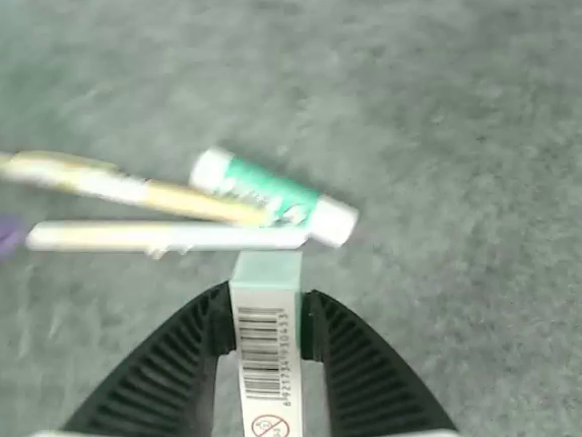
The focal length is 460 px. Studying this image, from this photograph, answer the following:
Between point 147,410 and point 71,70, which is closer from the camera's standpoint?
point 147,410

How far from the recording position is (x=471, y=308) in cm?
25.0

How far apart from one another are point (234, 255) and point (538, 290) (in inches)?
6.58

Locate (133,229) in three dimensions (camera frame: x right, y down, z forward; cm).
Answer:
(-8.1, 0.6, 23.7)

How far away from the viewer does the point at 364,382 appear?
0.093 m

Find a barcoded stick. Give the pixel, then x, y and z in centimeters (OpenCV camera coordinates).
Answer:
(265,384), at (-0.7, 4.6, 12.8)

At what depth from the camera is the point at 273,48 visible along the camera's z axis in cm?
22.9

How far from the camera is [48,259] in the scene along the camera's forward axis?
24.8cm

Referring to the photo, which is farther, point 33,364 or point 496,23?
point 33,364

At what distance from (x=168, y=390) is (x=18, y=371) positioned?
21.8cm

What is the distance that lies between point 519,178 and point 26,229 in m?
0.260

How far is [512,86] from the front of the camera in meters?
0.229

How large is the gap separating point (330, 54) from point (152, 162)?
0.346ft

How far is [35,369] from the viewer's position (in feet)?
0.847

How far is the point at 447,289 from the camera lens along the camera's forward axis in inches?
9.78

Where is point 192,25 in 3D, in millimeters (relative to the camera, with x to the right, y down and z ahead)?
(-48, -94, 228)

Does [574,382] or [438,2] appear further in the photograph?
[574,382]

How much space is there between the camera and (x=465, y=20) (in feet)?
0.737
